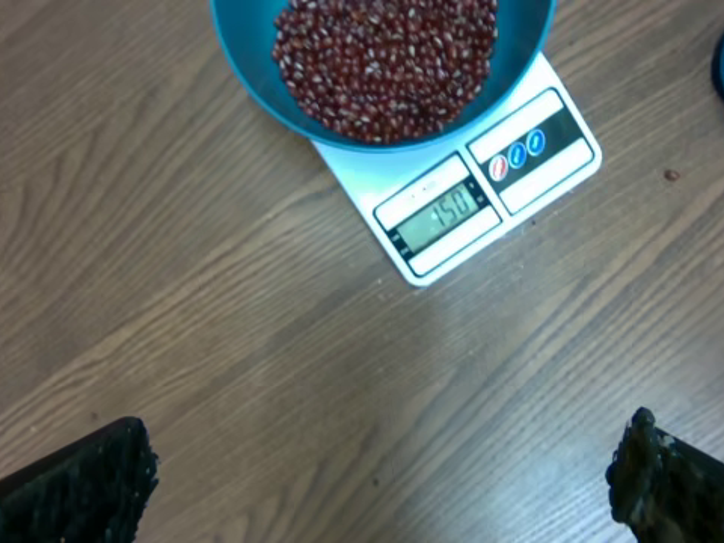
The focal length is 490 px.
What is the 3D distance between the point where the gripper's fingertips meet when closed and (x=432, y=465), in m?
0.27

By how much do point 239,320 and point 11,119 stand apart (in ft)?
0.71

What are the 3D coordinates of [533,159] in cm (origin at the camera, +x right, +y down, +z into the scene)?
(11.2, -7.3, 31.2)

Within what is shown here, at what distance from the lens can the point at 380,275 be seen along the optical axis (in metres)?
0.34

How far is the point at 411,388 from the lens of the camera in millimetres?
343

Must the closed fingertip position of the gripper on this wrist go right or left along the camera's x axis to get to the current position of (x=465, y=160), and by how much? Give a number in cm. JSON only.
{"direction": "right", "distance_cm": 6.2}

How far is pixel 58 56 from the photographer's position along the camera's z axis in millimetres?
359

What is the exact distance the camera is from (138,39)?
1.157ft

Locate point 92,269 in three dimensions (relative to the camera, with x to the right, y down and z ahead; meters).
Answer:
(-0.192, -0.002, 0.362)

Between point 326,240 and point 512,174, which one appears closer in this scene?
point 512,174

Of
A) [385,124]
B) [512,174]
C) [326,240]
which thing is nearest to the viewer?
[385,124]

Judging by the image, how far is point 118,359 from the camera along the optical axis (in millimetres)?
363

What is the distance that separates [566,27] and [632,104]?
0.227 feet

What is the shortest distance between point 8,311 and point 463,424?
0.34 meters

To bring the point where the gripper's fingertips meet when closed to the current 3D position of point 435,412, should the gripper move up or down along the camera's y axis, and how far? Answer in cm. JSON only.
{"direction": "down", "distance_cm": 6.5}

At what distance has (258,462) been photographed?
356 millimetres

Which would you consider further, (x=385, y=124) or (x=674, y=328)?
(x=674, y=328)

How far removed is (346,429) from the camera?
1.144 feet

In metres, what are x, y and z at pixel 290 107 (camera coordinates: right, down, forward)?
(-0.039, -0.091, 0.275)

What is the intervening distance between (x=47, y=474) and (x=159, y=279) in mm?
302

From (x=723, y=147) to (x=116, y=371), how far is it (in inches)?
17.84

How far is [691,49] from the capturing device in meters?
0.32

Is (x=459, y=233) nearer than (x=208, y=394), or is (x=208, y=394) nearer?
(x=459, y=233)

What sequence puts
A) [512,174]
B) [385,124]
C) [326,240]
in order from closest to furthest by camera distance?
[385,124] → [512,174] → [326,240]

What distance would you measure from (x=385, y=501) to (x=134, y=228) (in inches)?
10.40

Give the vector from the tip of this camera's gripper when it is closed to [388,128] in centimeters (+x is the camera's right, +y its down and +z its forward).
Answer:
(1.1, -11.6, 18.7)

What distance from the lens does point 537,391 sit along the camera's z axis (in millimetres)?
334
